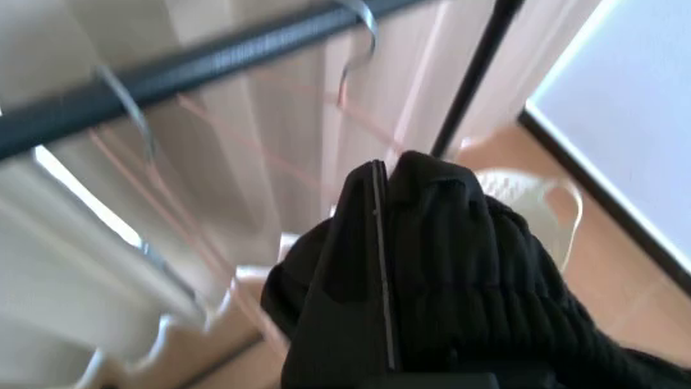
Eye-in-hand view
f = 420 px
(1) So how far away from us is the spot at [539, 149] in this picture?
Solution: 174.1 cm
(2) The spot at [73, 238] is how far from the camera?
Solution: 70.1 cm
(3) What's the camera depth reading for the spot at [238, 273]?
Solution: 134.9 cm
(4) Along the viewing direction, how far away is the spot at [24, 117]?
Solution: 17.0 cm
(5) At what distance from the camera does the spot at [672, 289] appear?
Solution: 147.1 cm
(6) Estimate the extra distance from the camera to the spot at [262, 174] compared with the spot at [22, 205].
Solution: 37.1 cm
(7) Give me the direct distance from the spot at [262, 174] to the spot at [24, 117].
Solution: 79.3 cm
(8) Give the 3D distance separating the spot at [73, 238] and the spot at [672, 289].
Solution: 182.0 cm
